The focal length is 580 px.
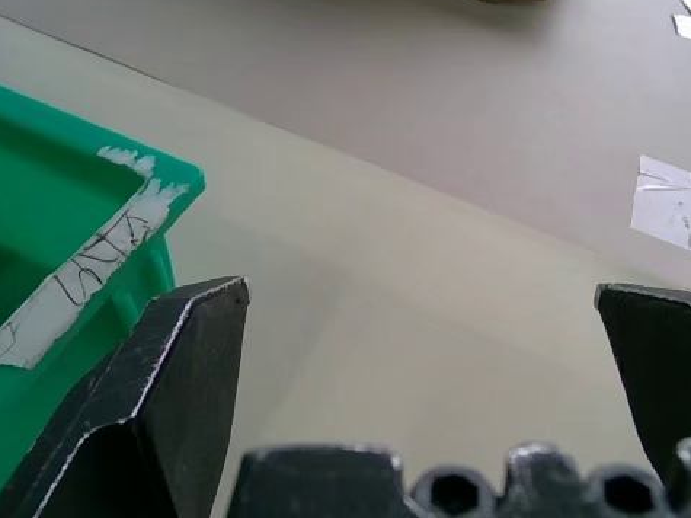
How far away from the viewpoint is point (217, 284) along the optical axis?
0.091 meters

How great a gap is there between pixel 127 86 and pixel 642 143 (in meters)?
0.269

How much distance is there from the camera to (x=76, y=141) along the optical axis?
155 millimetres

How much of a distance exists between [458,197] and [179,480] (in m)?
0.220

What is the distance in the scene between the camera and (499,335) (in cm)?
21.7

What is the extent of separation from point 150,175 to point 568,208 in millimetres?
196

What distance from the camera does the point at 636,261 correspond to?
252 mm

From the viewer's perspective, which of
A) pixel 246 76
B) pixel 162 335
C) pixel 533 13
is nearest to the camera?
pixel 162 335

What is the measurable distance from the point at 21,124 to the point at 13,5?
0.675 ft

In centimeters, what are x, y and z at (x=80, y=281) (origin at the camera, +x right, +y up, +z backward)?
(-5.9, -0.5, -13.2)

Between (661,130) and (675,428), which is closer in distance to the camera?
(675,428)

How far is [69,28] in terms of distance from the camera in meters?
0.309

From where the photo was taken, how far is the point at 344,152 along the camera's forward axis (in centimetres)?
27.6

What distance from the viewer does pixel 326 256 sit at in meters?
0.233

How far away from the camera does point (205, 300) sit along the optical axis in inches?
3.16

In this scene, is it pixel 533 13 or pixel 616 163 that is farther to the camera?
pixel 533 13

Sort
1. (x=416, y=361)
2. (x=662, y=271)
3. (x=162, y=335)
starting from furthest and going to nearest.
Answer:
(x=662, y=271) > (x=416, y=361) > (x=162, y=335)

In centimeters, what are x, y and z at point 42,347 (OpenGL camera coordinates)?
(-6.3, -1.8, -12.3)

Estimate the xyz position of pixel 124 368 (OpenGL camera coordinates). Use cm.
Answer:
(-2.5, -1.2, -6.6)

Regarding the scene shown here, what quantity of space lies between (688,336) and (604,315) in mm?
26

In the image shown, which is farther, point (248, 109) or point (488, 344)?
point (248, 109)

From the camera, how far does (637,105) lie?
1.075ft
